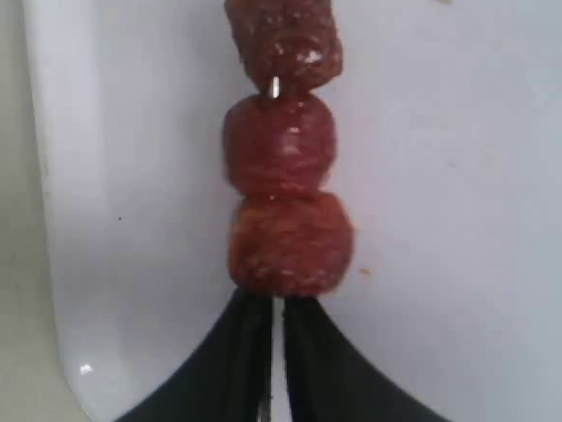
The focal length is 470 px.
Query: What's the camera depth reading for point (x=261, y=293)? I need it in centimeters. Format: JSON
Result: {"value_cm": 10.5}
Query: What distance is point (x=152, y=386) from the camera at? I need it in centimeters. Format: JSON
Result: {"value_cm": 16.6}
Query: If I'm looking through this camera, how far away is point (x=35, y=120)? I need it in centimeters. Format: JSON
Result: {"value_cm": 15.1}
